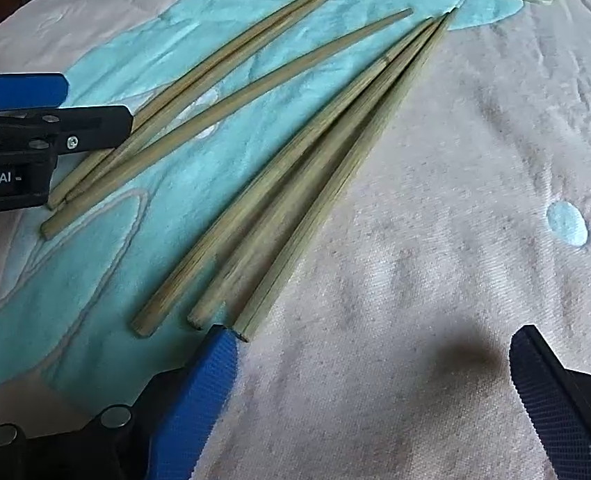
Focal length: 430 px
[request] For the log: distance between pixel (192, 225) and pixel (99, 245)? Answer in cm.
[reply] 4.0
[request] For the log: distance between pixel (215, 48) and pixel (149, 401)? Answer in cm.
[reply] 20.5
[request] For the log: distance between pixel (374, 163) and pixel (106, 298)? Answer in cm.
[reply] 11.5
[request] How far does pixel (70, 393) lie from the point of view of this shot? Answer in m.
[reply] 0.123
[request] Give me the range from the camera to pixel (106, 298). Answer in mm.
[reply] 142
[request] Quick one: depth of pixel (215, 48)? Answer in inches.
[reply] 9.0
